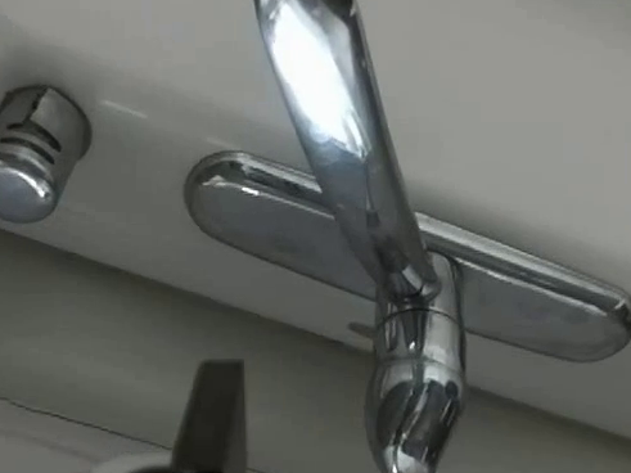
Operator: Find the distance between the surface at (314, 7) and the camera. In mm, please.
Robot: Approx. 257 millimetres
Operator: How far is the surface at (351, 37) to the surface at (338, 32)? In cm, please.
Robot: Approx. 0.5 centimetres
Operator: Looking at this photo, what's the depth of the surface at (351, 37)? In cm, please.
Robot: Approx. 26.8 centimetres
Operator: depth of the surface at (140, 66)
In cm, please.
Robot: Approx. 44.8 centimetres
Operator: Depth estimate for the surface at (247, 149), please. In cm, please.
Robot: Approx. 47.2 centimetres
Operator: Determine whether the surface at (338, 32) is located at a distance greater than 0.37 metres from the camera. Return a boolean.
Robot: False
